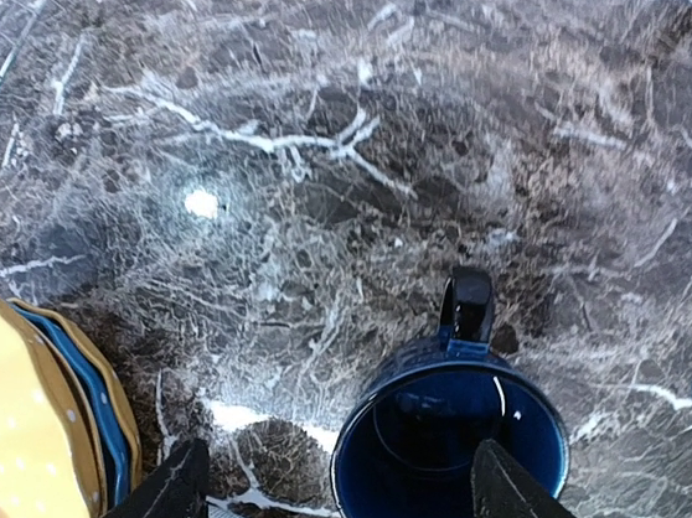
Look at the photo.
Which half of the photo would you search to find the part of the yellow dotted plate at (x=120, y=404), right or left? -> left
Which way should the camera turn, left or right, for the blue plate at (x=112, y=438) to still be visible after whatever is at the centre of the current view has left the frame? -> left
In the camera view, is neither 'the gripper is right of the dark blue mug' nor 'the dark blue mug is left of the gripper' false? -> no
